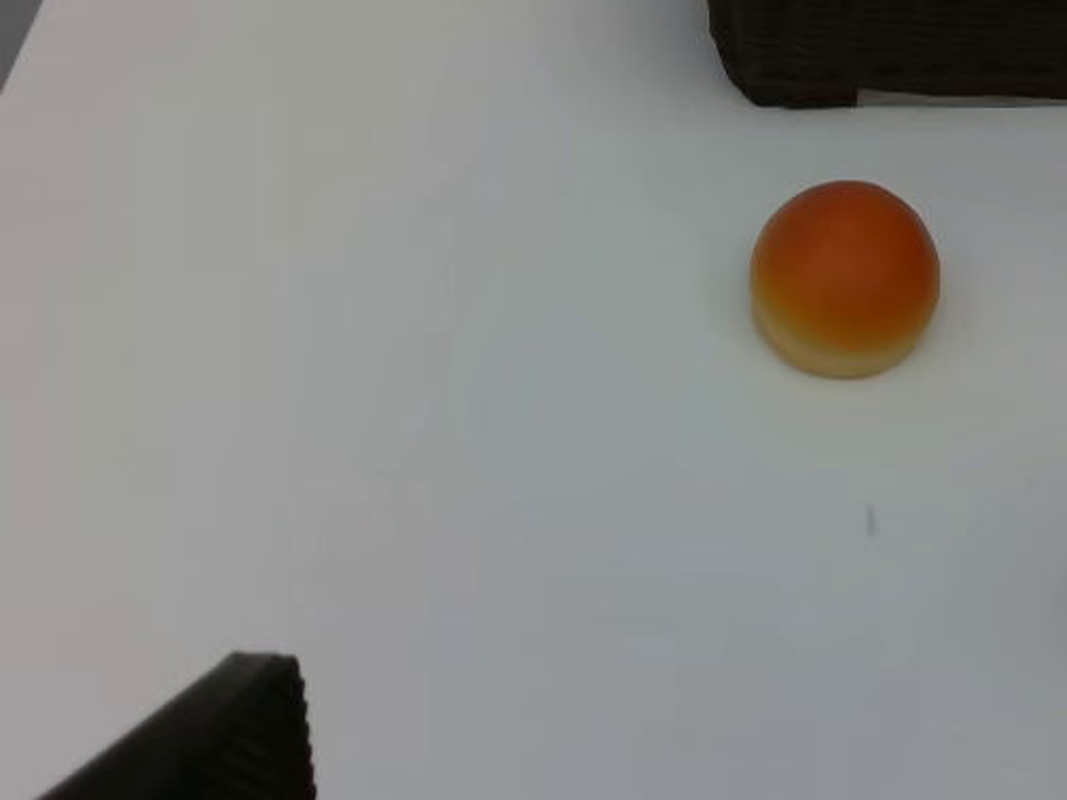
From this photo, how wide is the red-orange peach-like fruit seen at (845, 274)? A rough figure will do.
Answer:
6 centimeters.
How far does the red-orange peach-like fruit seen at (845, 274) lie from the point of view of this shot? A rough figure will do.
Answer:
42 centimeters.
